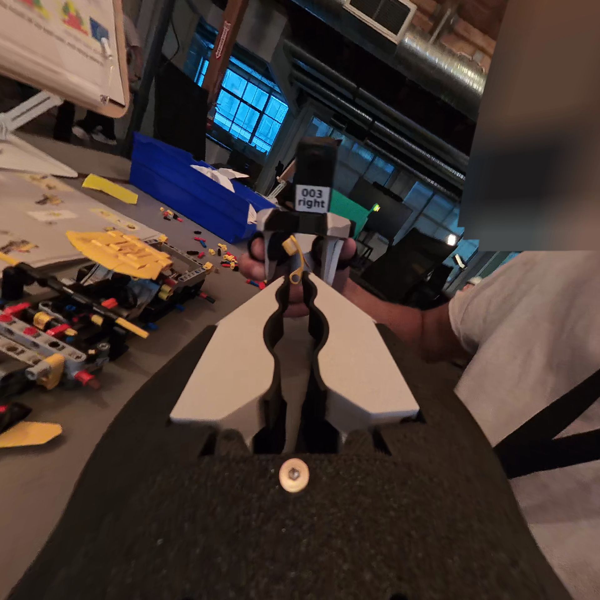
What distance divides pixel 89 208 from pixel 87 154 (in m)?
0.325

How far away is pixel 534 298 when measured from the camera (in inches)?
11.26

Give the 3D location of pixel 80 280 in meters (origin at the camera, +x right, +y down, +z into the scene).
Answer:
(-0.197, -0.018, 0.226)

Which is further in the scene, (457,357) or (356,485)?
(457,357)

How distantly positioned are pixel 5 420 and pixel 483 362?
0.397m

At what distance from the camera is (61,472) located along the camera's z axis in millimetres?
131

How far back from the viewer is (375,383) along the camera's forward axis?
7.3 cm

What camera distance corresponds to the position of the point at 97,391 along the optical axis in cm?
17.2

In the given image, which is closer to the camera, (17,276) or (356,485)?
(356,485)

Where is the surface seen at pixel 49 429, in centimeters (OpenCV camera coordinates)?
(-13.6, 7.0, 13.7)

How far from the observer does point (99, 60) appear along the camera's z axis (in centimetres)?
38.5

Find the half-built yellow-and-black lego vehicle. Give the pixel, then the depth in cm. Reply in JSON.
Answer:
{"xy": [97, 292], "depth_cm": 19.8}

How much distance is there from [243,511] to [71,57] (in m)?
0.568

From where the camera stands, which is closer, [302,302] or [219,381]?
[219,381]

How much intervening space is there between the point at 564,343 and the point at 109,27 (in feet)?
2.404

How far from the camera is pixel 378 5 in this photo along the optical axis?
101.55 inches

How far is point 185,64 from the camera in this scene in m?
4.640

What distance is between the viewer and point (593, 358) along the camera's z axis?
8.26 inches
